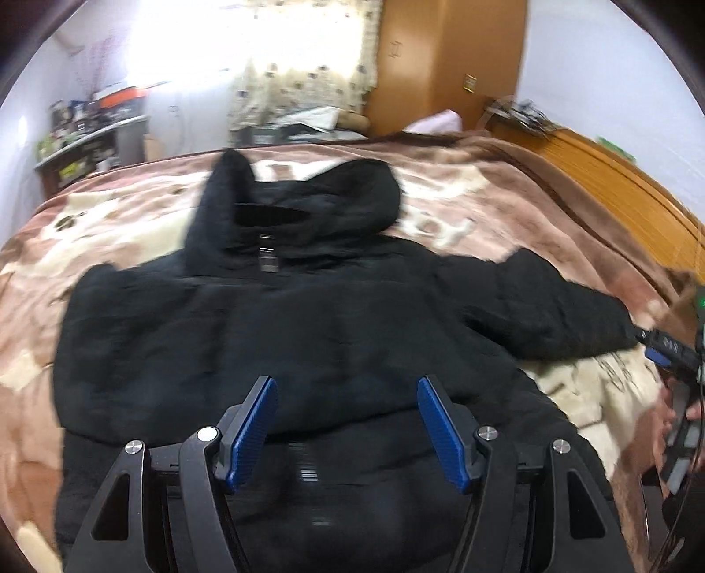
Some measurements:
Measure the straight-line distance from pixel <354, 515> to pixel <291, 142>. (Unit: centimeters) around 155.5 centimeters
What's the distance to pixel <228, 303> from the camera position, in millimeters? around 219 millimeters
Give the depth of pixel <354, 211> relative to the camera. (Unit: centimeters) around 32.2 centimeters
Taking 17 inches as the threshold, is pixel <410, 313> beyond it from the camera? no
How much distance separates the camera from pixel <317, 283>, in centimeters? around 26.4 centimeters
